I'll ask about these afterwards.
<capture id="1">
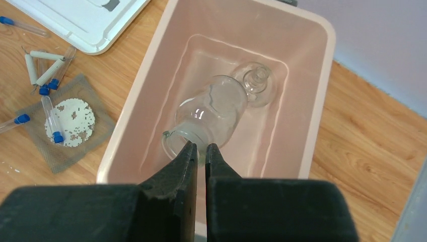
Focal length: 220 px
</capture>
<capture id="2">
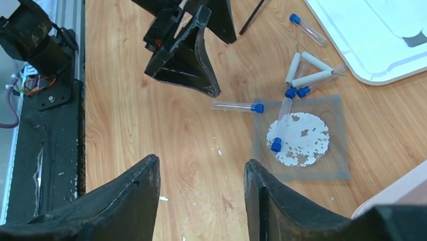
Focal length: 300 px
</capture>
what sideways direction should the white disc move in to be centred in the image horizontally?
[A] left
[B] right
A
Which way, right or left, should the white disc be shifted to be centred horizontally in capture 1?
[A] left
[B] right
B
